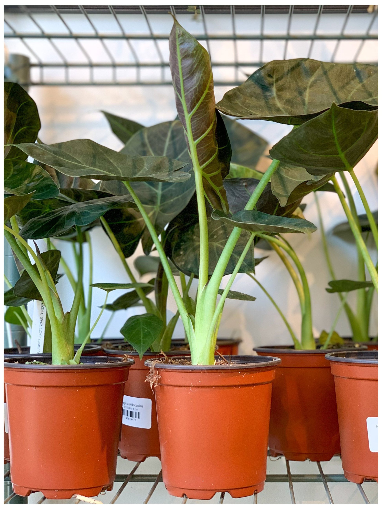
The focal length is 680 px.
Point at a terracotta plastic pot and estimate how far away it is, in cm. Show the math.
Pixel: (64, 424)
Edges: (55, 497), (81, 357)
Apparent span = √((81 − 55)² + (497 − 357)²) = 142 px
Physical span ≈ 17.1 cm
Depth = focal length × physical span / apparent span = 680 × 17.1 / 142 = 81.9 cm
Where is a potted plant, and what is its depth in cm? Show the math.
Pixel: (312, 160)
Edges: (303, 459), (312, 62)
Apparent span = √((312 − 303)² + (459 − 62)²) = 397 px
Physical span ≈ 46.7 cm
Depth = focal length × physical span / apparent span = 680 × 46.7 / 397 = 80.0 cm
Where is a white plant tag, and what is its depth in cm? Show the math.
Pixel: (38, 327)
Edges: (37, 352), (40, 300)
Apparent span = √((40 − 37)² + (352 − 300)²) = 52 px
Physical span ≈ 7.3 cm
Depth = focal length × physical span / apparent span = 680 × 7.3 / 52 = 95.5 cm
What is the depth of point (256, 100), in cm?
79.1
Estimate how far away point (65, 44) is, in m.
1.326
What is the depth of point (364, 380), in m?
0.824
